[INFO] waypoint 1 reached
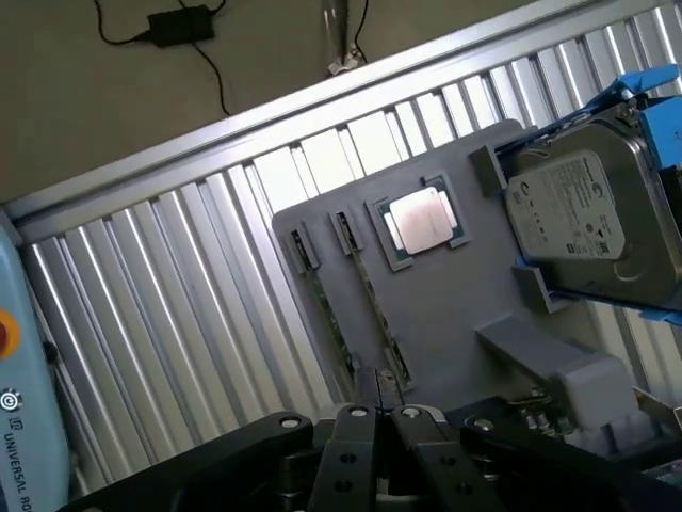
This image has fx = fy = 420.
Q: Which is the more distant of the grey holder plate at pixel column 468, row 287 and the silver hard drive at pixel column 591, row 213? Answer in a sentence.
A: That's the grey holder plate.
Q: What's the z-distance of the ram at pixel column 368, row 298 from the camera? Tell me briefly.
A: 0.326m or so.
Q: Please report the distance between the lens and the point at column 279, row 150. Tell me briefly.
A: Approximately 0.331m.
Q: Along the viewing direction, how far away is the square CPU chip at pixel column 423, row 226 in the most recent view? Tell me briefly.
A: 0.311m or so.
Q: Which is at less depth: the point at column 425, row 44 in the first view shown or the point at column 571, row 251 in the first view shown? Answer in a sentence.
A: The point at column 571, row 251 in the first view shown is the nearer one.
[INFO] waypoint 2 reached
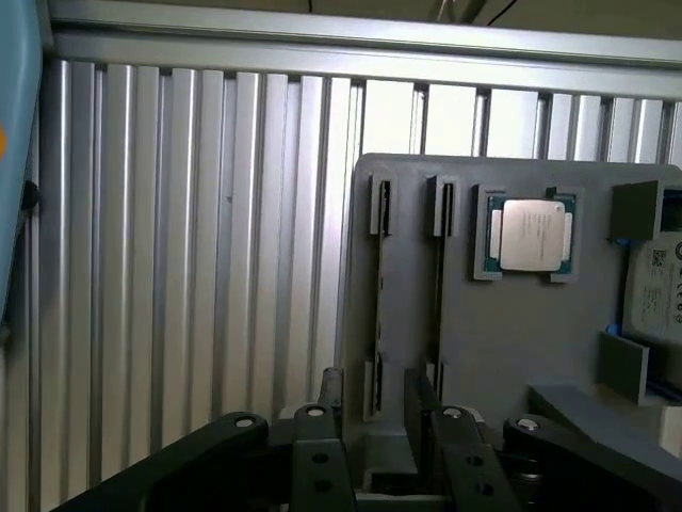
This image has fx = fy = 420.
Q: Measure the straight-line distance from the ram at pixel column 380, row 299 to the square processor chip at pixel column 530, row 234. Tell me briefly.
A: Roughly 0.097m in a straight line.
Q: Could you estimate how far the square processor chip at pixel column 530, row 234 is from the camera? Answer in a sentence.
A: I'd estimate 0.248m.
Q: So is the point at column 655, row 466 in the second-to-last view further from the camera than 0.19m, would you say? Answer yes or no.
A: Yes.
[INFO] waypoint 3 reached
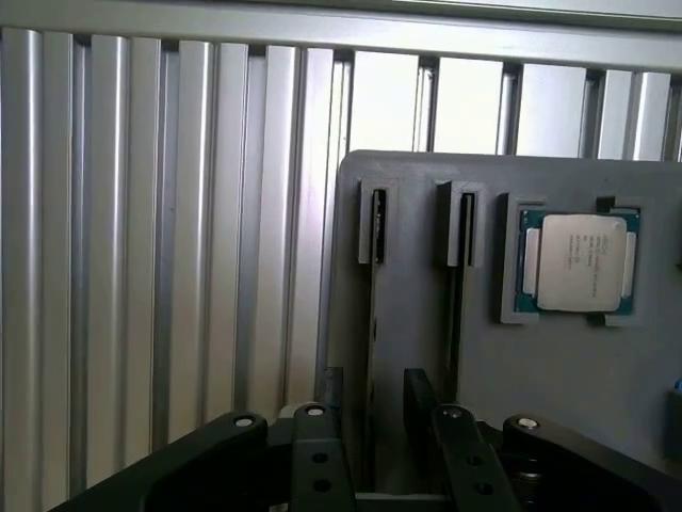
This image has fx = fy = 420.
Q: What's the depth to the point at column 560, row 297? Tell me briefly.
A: 0.181m from the camera.
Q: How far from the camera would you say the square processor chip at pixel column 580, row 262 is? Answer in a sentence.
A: It's roughly 0.180m from the lens.
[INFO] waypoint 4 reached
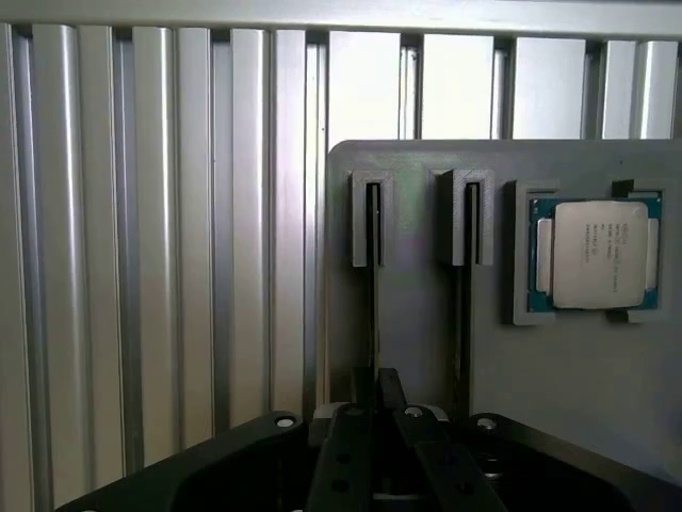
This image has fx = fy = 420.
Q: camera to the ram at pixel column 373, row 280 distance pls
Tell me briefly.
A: 0.157m or so.
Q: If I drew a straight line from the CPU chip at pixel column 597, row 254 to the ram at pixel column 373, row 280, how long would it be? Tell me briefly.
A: 0.087m or so.
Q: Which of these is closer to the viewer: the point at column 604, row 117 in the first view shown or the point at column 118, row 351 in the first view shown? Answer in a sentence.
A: The point at column 604, row 117 in the first view shown is nearer the lens.
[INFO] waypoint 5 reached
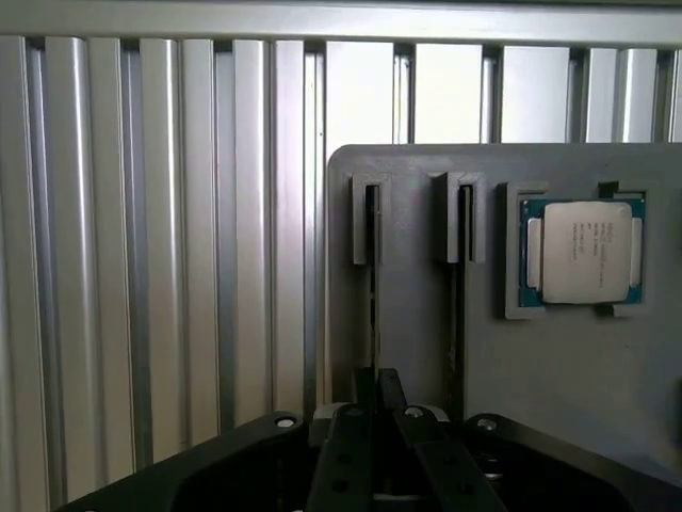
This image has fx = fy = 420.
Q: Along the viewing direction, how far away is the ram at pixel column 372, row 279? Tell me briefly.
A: About 0.175m.
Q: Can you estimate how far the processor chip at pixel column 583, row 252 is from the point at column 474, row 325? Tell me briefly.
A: Somewhere around 0.053m.
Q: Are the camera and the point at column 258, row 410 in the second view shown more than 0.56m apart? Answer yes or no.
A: No.
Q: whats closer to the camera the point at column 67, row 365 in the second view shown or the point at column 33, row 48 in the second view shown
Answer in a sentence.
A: The point at column 33, row 48 in the second view shown sits closer.
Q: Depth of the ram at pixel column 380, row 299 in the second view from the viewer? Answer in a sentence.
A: Its depth is about 0.262m.
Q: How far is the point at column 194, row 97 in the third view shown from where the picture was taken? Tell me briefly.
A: Approximately 0.196m.
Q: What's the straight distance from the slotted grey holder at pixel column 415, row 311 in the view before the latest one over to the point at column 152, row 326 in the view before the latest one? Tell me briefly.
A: About 0.112m.
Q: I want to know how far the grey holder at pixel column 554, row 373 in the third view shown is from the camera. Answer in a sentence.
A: The camera is 0.197m from the grey holder at pixel column 554, row 373 in the third view shown.
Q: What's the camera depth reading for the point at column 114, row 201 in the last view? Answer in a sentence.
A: It's roughly 0.183m from the lens.
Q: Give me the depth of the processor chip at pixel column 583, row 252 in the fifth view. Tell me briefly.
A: Approximately 0.168m.
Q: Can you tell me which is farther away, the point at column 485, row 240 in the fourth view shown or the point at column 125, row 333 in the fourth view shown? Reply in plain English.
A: The point at column 125, row 333 in the fourth view shown.
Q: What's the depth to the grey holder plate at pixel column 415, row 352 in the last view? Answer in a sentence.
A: It's 0.183m away.
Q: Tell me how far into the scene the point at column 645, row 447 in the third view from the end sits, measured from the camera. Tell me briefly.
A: 0.201m or so.
